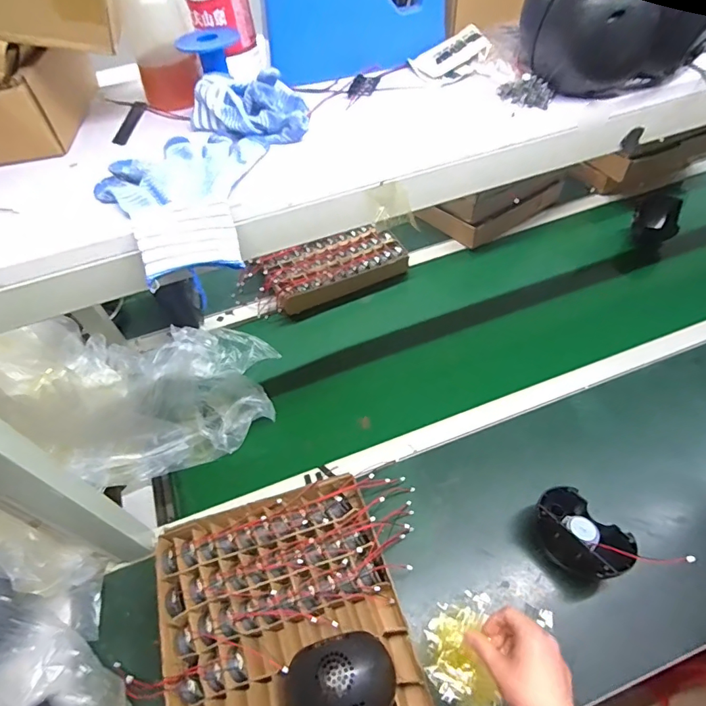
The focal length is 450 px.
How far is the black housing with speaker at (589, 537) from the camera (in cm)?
64.4
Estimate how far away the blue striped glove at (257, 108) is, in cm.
42.3
